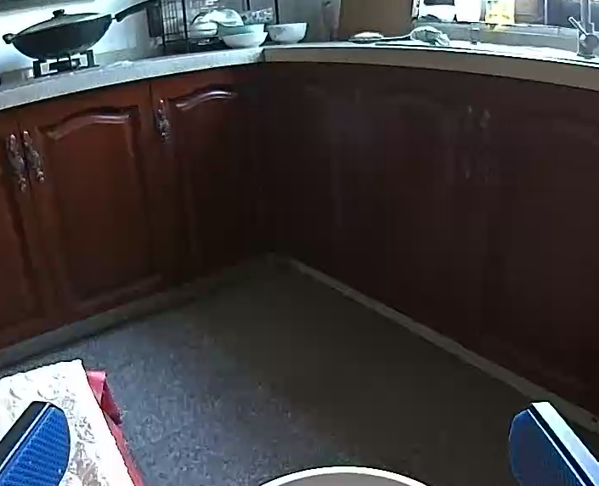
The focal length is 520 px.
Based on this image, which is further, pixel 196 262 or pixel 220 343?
pixel 196 262

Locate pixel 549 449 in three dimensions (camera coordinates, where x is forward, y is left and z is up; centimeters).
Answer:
(9.1, -5.1, -4.1)

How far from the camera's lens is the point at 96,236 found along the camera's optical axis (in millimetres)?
1509

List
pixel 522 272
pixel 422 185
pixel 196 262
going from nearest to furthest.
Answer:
1. pixel 522 272
2. pixel 422 185
3. pixel 196 262

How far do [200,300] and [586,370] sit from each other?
4.068ft

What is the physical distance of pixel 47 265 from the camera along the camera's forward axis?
1.427 meters

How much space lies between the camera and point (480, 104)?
3.719 feet

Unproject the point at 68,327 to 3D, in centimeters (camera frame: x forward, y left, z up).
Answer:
(152.5, 72.6, -26.4)

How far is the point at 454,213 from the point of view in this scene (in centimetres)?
128.9

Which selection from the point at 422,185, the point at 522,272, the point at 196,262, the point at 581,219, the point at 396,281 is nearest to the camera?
the point at 581,219

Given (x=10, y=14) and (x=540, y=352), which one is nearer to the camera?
(x=540, y=352)

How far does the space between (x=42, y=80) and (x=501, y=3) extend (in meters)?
1.551

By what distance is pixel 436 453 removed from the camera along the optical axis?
1.074m

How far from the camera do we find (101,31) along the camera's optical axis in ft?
5.021

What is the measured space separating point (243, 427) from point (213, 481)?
178 millimetres

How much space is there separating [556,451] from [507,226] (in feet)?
3.847

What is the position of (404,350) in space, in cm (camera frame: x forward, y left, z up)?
(144.7, -29.7, -30.3)

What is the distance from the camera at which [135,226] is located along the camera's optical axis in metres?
1.589

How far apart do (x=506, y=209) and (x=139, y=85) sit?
3.544 feet

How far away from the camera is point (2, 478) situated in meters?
0.081

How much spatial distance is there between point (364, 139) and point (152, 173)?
25.75 inches

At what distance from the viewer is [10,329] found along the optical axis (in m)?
1.396

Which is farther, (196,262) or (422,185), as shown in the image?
(196,262)
